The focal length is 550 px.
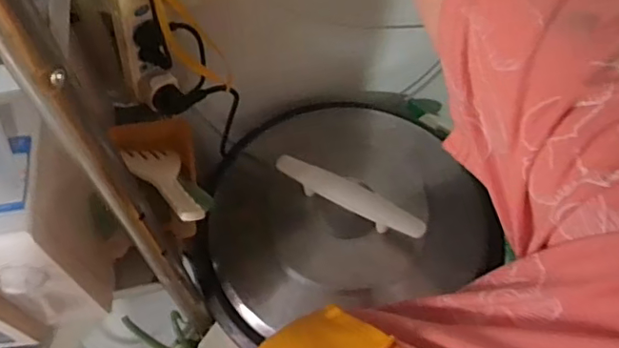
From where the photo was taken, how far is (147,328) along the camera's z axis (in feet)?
3.245

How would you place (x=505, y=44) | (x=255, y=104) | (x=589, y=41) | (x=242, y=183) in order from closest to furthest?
1. (x=589, y=41)
2. (x=505, y=44)
3. (x=242, y=183)
4. (x=255, y=104)

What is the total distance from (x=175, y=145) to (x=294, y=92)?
26.6cm

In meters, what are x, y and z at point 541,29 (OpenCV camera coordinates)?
(0.085, -0.054, 0.205)

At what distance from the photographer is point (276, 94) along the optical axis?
96.8 cm

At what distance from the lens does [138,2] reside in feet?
2.013

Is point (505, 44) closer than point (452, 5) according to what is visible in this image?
Yes

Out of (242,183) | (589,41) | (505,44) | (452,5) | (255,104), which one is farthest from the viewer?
(255,104)

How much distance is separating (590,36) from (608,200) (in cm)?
5.8

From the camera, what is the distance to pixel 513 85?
219 mm

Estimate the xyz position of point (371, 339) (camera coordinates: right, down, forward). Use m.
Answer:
(0.032, 0.086, 0.297)

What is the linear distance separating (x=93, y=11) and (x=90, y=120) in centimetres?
18.8

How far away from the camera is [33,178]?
49.1 centimetres

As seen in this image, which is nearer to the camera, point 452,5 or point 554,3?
point 554,3

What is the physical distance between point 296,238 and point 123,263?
25.0 centimetres

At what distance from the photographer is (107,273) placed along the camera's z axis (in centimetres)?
67.1

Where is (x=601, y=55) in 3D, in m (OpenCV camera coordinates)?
(0.102, -0.042, 0.198)

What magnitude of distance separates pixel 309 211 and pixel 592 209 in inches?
24.85

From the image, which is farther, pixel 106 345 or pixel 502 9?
pixel 106 345

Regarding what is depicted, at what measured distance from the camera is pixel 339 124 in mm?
970

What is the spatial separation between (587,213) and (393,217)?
58.6 cm

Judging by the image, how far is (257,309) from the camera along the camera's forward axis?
2.639ft

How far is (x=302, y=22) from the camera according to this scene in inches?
35.51
